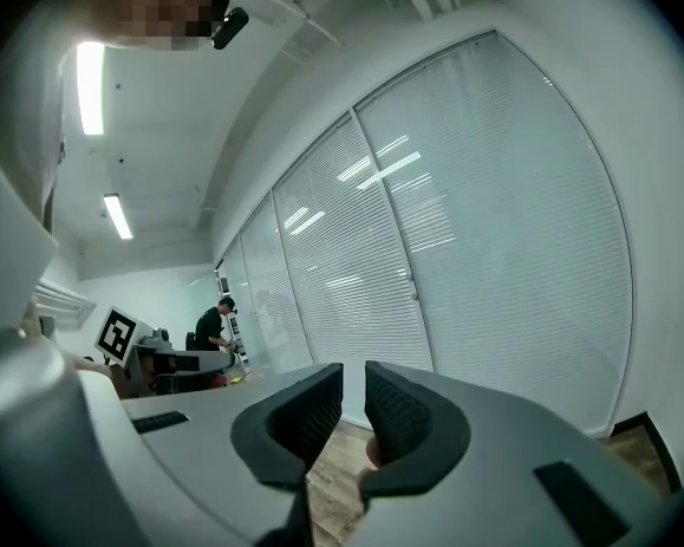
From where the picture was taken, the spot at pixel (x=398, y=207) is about 967mm away.
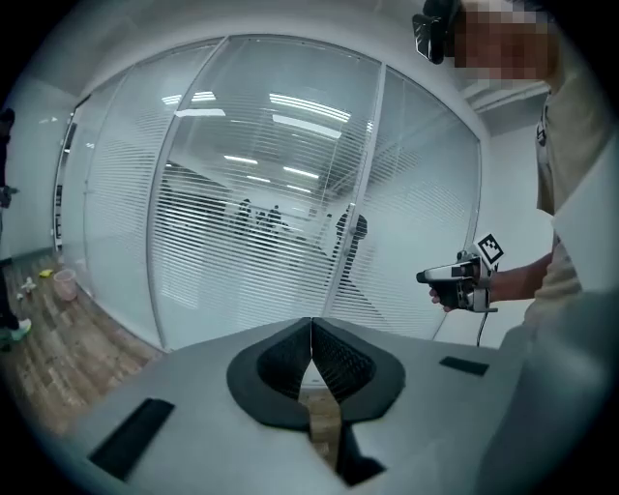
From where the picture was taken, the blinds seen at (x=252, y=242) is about 666mm away.
